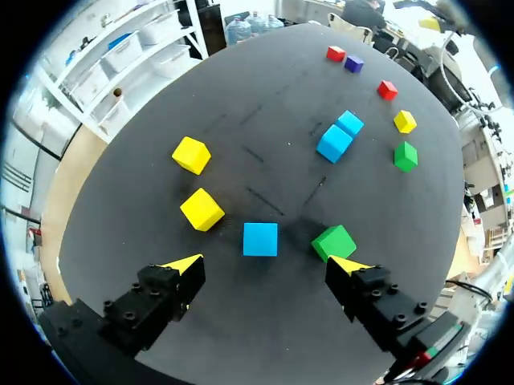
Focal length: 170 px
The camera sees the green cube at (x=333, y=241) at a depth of 5.6 inches.
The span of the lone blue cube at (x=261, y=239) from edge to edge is 1.2 inches.
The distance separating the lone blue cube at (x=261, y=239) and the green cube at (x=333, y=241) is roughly 2.6 inches.
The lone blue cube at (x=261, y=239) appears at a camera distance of 5.7 inches.
